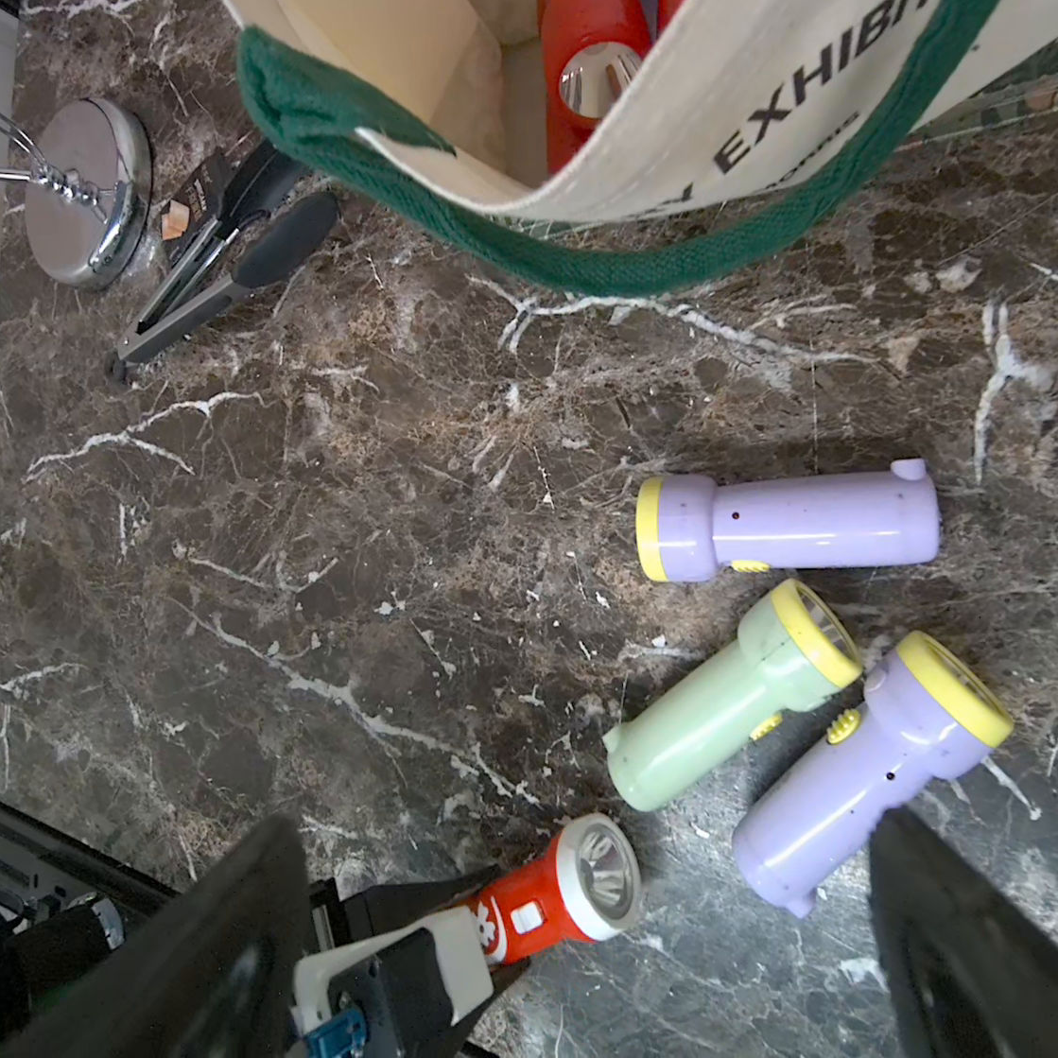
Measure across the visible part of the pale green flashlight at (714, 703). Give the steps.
Actual span ≈ 12.1 cm
Endpoints: (610, 776), (837, 618)
Span in pixels = √((837 − 610)² + (776 − 618)²) = 277 px
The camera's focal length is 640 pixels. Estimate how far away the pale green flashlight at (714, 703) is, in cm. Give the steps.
Depth = focal length × actual span ÷ span in pixels = 640 × 12.1 ÷ 277 = 28.0 cm
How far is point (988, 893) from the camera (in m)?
0.075
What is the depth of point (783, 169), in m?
0.201
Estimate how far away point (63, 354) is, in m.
0.554
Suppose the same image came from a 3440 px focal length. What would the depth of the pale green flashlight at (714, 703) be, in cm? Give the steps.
Depth = focal length × actual span ÷ span in pixels = 3440 × 12.1 ÷ 277 = 150.3 cm
